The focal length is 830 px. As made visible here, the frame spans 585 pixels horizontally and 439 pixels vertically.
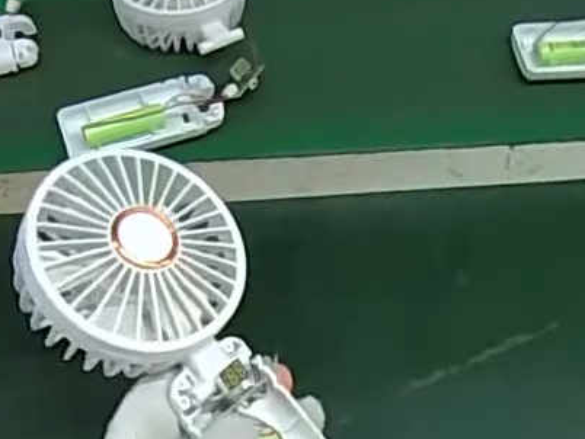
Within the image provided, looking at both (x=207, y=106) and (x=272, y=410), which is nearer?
(x=272, y=410)

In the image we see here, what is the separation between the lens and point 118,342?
29.7 centimetres

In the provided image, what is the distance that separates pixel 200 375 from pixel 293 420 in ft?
0.145

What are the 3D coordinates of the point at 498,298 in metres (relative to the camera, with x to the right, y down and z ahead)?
(0.102, 0.039, 0.428)

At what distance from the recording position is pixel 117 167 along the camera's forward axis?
0.333 meters

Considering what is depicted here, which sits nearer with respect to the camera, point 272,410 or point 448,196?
point 272,410

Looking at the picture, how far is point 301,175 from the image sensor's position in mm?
476

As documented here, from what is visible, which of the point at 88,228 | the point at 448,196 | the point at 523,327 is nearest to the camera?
the point at 88,228

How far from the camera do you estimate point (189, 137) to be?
0.486 m

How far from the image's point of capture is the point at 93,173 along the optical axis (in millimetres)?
326

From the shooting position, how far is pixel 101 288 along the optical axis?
306 millimetres

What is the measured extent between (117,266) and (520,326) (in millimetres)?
209

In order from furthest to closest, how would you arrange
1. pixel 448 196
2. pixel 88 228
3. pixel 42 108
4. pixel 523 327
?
pixel 42 108 > pixel 448 196 > pixel 523 327 > pixel 88 228

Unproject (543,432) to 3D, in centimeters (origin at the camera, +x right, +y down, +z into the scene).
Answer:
(11.2, 9.5, 38.9)

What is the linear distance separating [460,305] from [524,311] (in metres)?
0.031

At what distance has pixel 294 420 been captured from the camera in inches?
13.34

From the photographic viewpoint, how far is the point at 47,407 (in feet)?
1.270

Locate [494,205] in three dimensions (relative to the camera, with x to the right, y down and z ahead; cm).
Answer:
(10.8, -0.8, 45.9)

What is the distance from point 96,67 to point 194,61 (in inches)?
2.45

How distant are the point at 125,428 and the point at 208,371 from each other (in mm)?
39

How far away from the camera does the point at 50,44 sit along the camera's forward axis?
531 mm

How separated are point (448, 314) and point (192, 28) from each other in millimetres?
238

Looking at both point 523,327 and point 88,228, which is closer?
point 88,228
